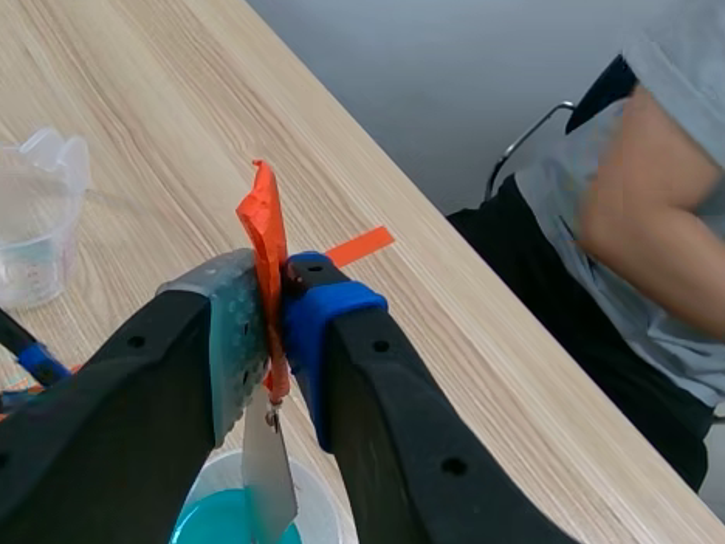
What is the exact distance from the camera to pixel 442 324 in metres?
0.519

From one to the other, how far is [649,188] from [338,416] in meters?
0.584

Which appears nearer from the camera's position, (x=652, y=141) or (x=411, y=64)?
(x=652, y=141)

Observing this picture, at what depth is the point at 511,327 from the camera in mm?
537

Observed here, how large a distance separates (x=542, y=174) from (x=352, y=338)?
800 mm

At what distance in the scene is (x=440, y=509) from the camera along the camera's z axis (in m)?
0.062

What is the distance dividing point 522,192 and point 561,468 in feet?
1.492

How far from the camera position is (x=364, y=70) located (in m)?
1.007

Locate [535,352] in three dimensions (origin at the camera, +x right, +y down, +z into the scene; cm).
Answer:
(14.8, 6.9, 52.9)

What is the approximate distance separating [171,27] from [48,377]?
19.98 inches

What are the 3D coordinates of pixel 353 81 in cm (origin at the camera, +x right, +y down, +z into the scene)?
(-1.5, -32.4, 102.5)

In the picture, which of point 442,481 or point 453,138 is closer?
point 442,481

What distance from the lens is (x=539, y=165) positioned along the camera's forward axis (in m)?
0.858

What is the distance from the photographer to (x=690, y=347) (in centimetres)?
72.3

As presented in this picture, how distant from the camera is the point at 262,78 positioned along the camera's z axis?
0.636 m

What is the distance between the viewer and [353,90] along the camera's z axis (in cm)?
103.9

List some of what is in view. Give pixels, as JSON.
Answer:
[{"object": "empty beaker", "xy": [13, 222]}]

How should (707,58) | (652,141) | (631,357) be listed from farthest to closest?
(631,357), (652,141), (707,58)
